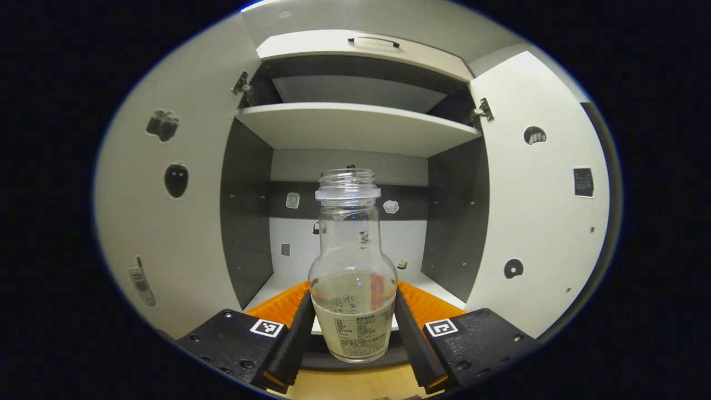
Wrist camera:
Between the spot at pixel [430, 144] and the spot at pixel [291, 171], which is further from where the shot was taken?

the spot at pixel [291, 171]

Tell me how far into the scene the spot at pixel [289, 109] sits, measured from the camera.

0.246 m

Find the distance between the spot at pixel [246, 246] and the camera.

0.319 m

